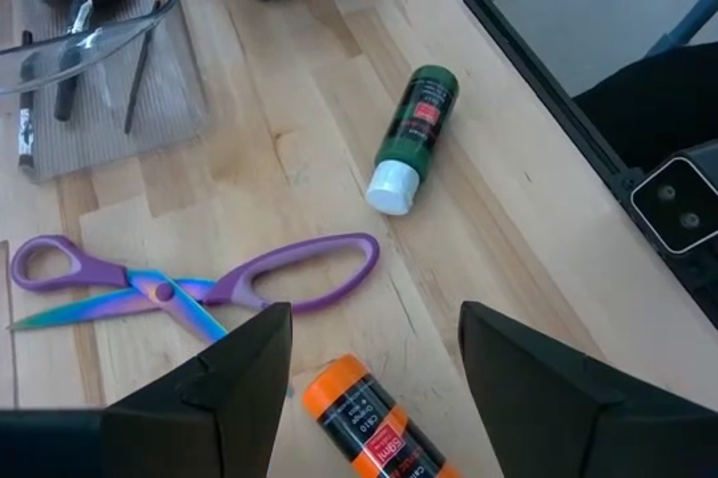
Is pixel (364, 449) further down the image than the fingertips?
yes
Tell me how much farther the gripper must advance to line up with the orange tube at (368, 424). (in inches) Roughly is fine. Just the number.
2
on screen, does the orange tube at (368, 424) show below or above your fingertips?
below
